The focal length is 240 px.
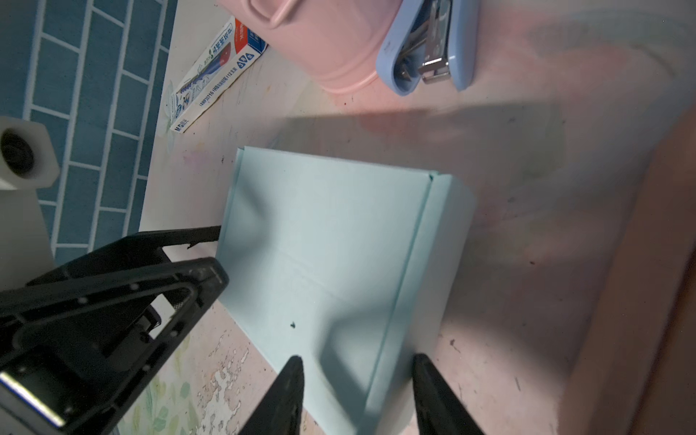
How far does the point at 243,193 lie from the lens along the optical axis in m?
0.164

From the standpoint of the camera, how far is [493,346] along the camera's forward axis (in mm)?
113

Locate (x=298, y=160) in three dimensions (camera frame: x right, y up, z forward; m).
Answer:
(-0.030, 0.034, 0.132)

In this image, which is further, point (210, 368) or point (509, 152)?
point (210, 368)

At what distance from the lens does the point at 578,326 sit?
0.097 m

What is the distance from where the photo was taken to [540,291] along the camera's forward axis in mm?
105

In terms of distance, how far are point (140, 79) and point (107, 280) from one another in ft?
1.641

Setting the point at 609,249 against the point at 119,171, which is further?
the point at 119,171

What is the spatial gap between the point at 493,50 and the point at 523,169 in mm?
59

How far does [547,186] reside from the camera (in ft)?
0.349

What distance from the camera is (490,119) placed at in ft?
0.397

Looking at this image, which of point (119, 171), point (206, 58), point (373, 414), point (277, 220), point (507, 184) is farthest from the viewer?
point (119, 171)

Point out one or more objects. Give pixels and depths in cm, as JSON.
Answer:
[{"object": "printed pen carton", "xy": [215, 75], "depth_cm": 26.3}]

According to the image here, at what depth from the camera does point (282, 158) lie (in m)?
0.142

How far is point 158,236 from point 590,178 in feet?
0.818

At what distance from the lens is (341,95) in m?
0.177

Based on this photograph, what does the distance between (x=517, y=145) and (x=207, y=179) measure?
0.306m

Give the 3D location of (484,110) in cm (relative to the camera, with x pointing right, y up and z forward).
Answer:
(6.5, 5.5, 12.3)
